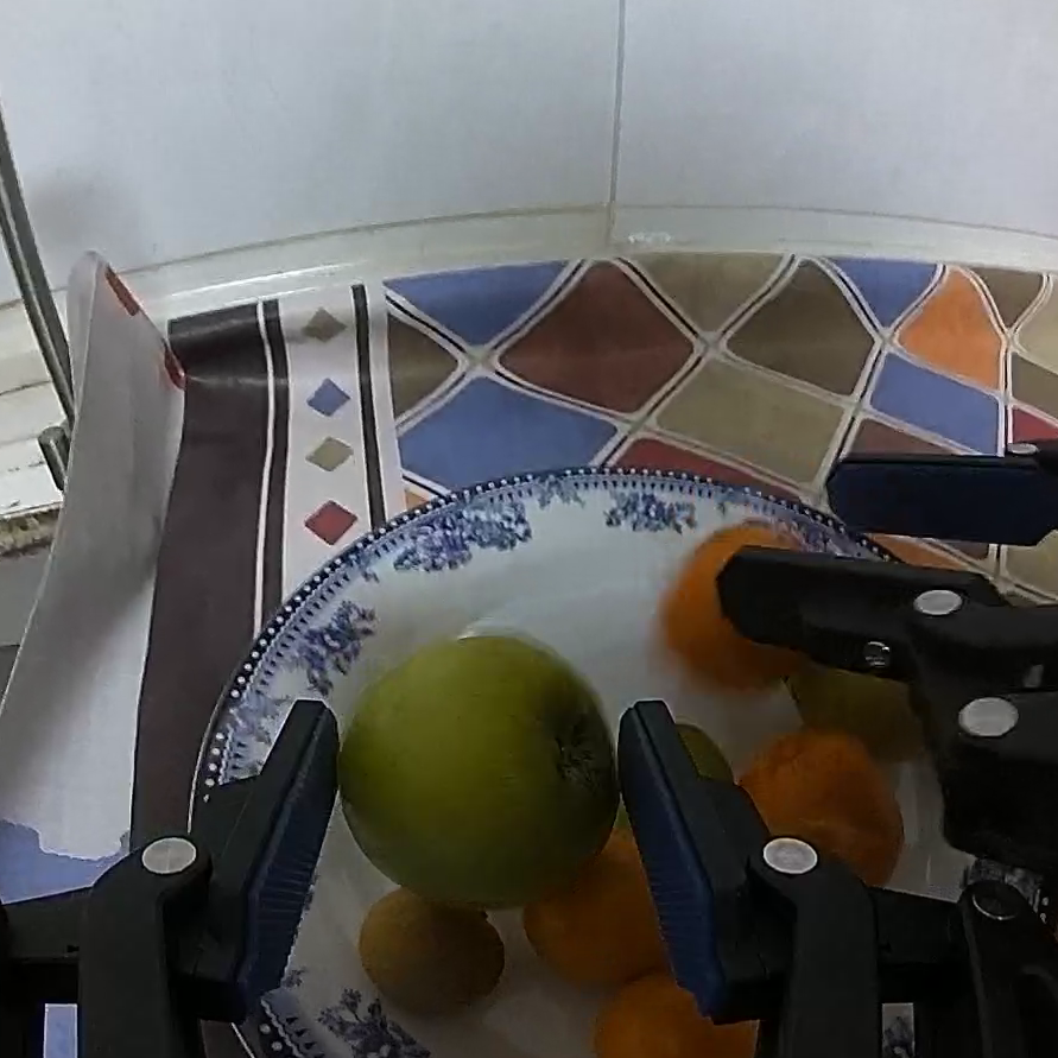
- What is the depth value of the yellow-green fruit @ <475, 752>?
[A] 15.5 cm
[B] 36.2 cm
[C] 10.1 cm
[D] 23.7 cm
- [C] 10.1 cm
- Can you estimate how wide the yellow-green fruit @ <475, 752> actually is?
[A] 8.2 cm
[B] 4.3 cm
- [B] 4.3 cm
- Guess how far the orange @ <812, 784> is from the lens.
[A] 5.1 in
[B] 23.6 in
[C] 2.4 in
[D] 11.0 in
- [A] 5.1 in
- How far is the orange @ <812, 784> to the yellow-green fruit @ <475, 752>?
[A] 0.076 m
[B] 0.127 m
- [A] 0.076 m
